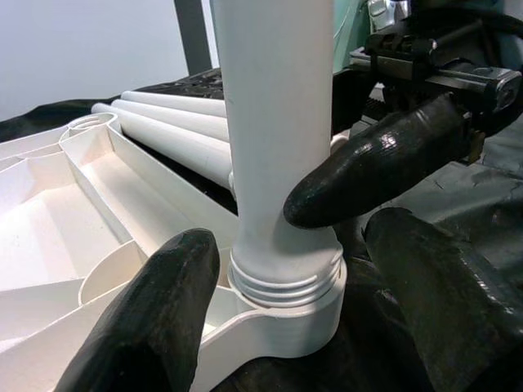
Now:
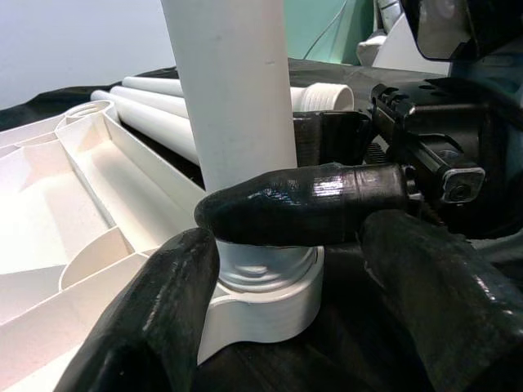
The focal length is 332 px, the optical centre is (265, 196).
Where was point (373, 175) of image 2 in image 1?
moved
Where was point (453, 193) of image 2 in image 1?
moved
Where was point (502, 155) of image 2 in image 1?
moved
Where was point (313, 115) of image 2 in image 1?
moved
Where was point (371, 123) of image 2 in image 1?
moved
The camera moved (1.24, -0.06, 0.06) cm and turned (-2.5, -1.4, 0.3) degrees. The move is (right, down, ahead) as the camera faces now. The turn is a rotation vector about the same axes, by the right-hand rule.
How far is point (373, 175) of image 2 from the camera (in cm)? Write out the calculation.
Same point in image 1: it moved, so can't triangulate
Estimated depth ≈ 10.4 cm
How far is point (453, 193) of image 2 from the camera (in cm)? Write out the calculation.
Same point in image 1: it moved, so can't triangulate
Estimated depth ≈ 10.2 cm
